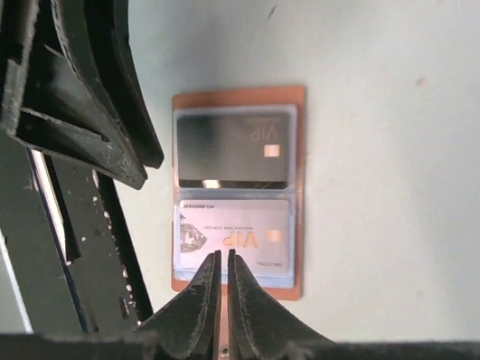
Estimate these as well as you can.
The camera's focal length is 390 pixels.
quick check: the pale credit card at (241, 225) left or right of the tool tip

Hmm, right.

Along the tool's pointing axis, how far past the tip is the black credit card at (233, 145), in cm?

Roughly 14.6 centimetres ahead of the tips.

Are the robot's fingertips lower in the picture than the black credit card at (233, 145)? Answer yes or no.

Yes.

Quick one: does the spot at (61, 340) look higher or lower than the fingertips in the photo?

In the photo, the spot at (61, 340) appears lower than the fingertips.

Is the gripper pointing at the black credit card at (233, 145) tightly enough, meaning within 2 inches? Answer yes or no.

No.

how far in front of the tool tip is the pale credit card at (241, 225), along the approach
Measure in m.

Approximately 0.101 metres.

